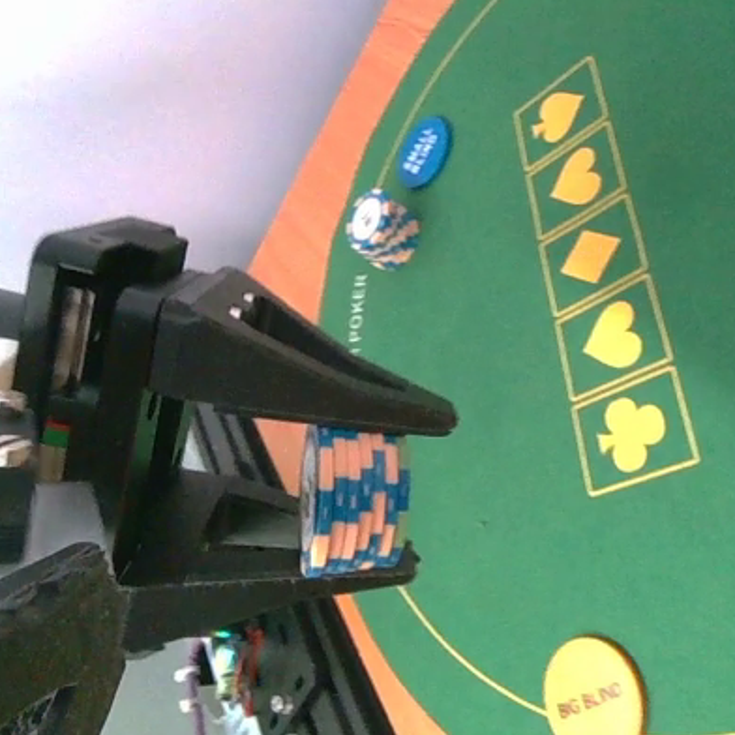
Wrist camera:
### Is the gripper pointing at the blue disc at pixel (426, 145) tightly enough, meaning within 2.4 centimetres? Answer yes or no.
no

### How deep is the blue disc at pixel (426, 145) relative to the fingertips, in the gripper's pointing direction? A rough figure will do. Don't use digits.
forty-one centimetres

